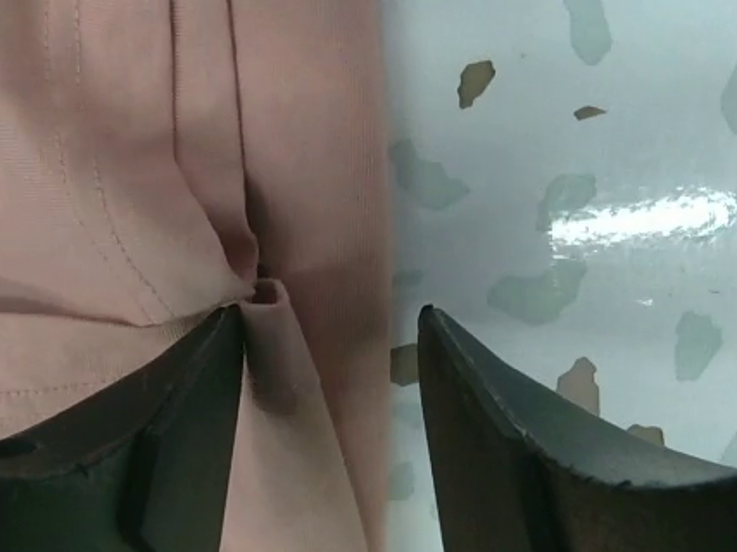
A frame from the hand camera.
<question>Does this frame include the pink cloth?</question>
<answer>Yes.</answer>
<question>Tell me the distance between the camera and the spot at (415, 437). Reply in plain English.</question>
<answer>I'd estimate 0.174 m.</answer>
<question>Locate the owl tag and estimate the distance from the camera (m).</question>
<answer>I can't answer that: there isn't an owl tag in the photo.</answer>
